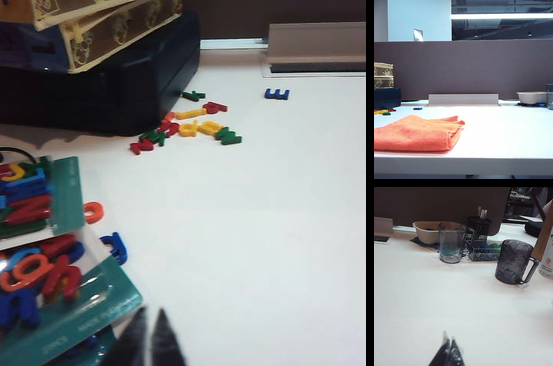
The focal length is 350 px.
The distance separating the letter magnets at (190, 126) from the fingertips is 35 cm.
